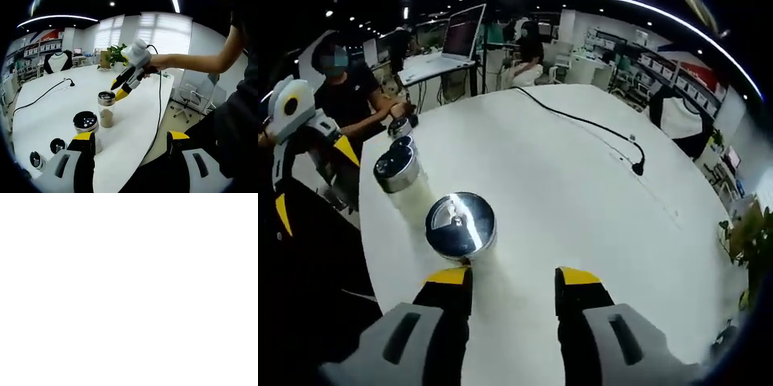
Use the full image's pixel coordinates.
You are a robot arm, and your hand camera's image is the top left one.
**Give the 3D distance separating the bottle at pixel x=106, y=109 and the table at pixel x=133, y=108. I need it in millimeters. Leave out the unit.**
193

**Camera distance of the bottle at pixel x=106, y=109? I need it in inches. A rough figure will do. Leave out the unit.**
9

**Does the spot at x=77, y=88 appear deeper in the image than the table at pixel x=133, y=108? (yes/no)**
Yes.

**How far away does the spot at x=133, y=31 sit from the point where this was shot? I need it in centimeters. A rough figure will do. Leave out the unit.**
225

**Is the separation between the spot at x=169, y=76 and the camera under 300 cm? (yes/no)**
Yes.

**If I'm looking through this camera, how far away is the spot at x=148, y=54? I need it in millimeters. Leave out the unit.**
222

